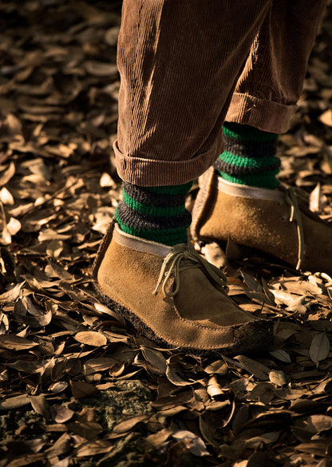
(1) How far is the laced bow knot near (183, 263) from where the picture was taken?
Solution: It's about 1.083 meters away.
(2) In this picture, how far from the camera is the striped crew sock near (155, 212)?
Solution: 1.065 meters, roughly.
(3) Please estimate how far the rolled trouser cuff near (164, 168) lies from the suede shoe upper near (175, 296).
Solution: Best guess: 0.183 meters.
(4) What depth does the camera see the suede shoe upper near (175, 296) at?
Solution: The suede shoe upper near (175, 296) sits about 1.067 meters away.
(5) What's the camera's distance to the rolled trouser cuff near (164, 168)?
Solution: It's about 0.995 meters away.
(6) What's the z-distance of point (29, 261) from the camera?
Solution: Roughly 1.268 meters from the viewpoint.
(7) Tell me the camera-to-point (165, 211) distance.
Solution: Close to 1.066 meters.
